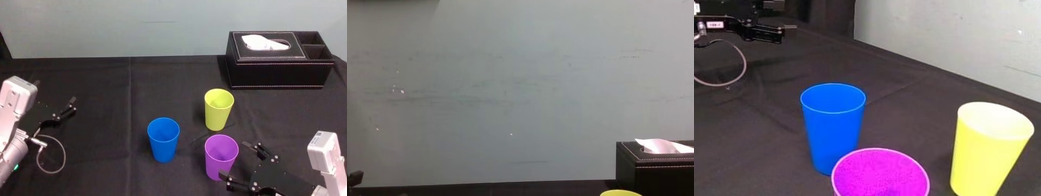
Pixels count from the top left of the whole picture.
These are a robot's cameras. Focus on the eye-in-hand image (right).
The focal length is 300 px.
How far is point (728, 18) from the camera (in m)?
0.407
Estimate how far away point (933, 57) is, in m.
0.901
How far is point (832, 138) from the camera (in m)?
0.281
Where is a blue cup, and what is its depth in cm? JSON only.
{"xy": [833, 125], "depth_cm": 27.0}
